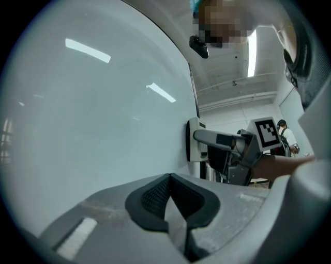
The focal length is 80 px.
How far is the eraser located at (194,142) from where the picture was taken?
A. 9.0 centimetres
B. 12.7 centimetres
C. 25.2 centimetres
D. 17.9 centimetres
D
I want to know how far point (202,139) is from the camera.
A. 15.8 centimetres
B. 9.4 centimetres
A
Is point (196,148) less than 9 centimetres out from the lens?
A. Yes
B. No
B
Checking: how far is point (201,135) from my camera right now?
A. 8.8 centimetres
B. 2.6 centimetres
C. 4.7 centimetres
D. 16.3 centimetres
D
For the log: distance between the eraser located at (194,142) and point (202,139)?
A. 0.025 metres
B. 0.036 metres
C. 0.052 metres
A
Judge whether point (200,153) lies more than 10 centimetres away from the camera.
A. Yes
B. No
A
